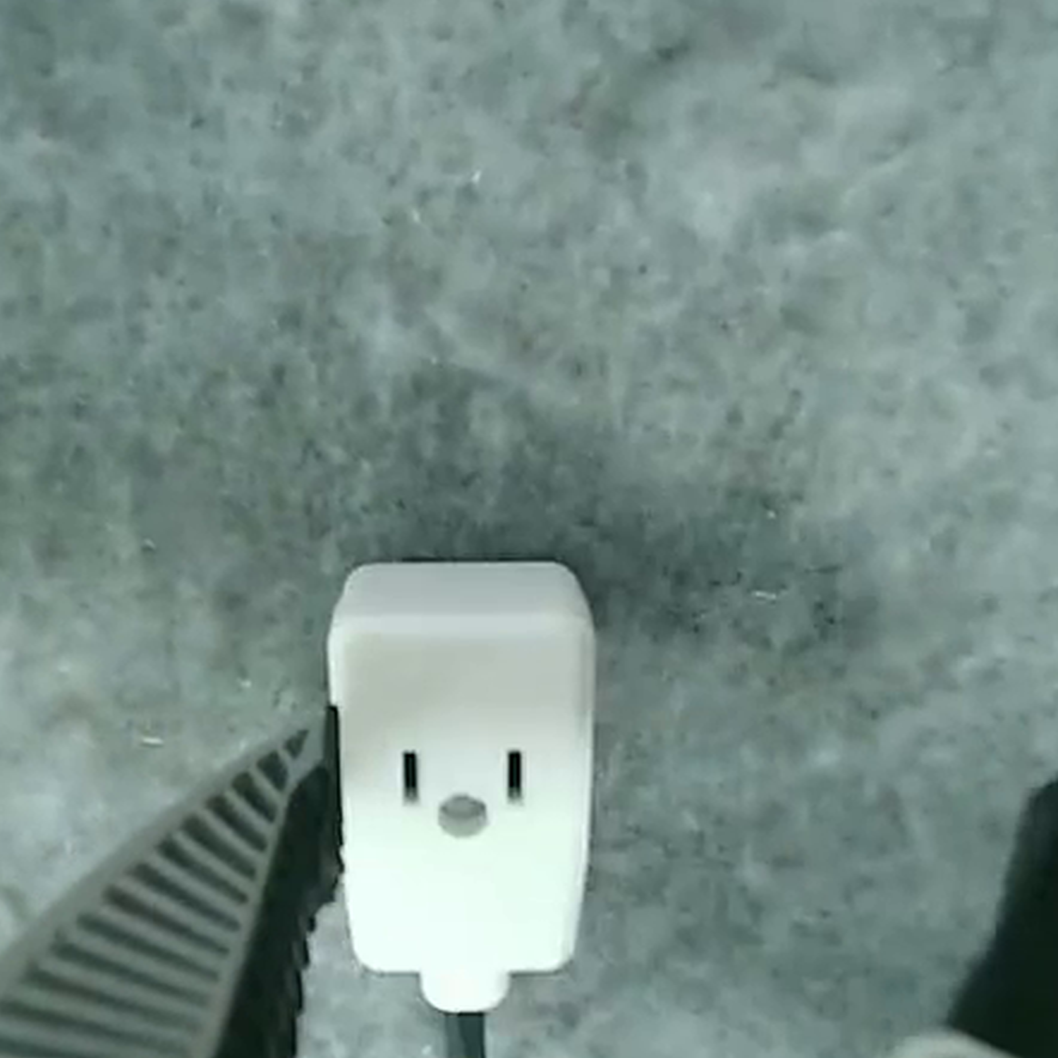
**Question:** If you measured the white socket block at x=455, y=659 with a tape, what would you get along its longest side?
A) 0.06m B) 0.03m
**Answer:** A

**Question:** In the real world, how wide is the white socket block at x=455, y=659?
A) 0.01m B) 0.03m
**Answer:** B

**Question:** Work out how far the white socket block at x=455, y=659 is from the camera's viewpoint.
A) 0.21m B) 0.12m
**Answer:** B

